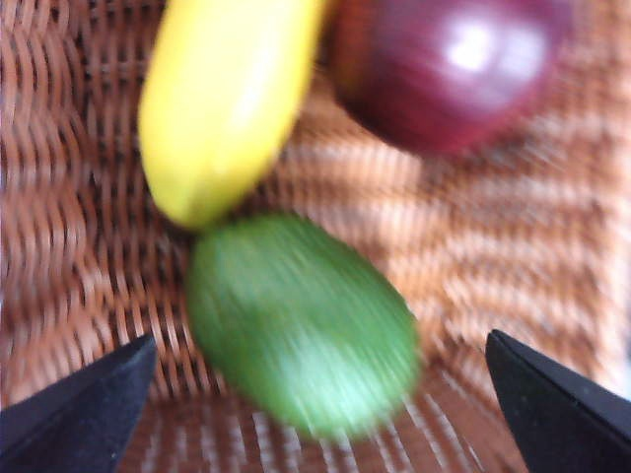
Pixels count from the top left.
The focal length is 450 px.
### If the image is revealed gradually from the bottom up, which of the avocado or the dark reddish-purple fruit at column 449, row 64 appears first?
the avocado

### Discarding the one that sits lower in the picture, which of the banana or the avocado is kept?
the banana

### Does moving the dark reddish-purple fruit at column 449, row 64 rightward, as the camera sees it, eat into the gap between it and the avocado?
no

### From the camera's view, a person staring at the banana hears 'look at the dark reddish-purple fruit at column 449, row 64'. Which way do they turn, left or right?
right

### If the camera were level and pointing due south, would the wicker basket at column 492, row 227 be toward the east or west?
west

